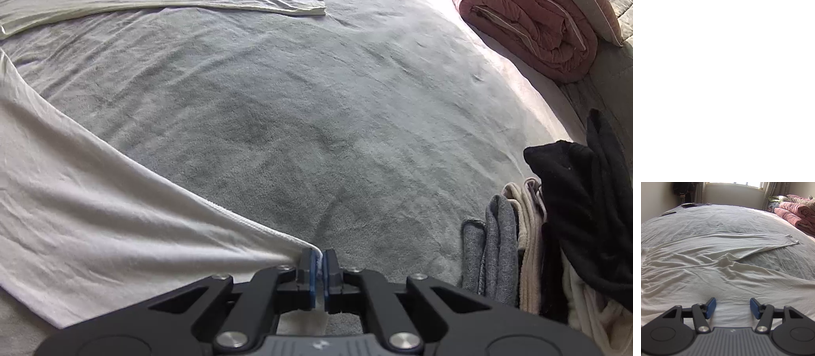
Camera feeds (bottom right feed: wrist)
Give me the range from the camera to point (781, 223).
a. 261 centimetres b. 41 centimetres c. 141 centimetres d. 76 centimetres
d

I need to know which of point (737, 276) and the rolled pink quilt near (801, 215) is farther from the camera.
a. point (737, 276) b. the rolled pink quilt near (801, 215)
b

closest to cam between point (805, 239) and point (737, 307)?
a. point (737, 307) b. point (805, 239)
a

